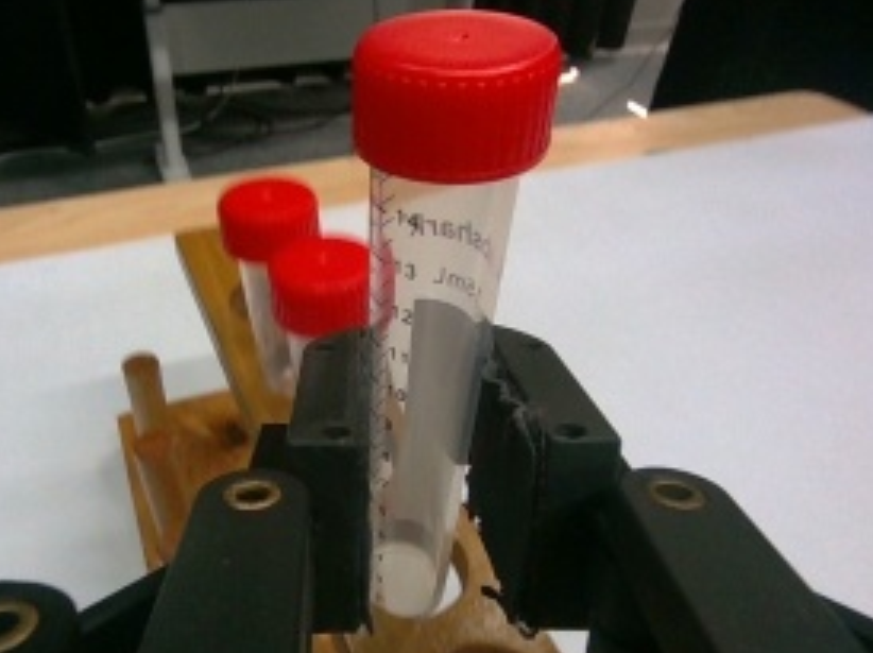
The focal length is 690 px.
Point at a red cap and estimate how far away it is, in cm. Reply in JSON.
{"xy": [454, 68], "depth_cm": 5.7}
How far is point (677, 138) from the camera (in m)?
0.552
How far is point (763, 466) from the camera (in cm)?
26.9
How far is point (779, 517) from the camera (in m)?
0.251
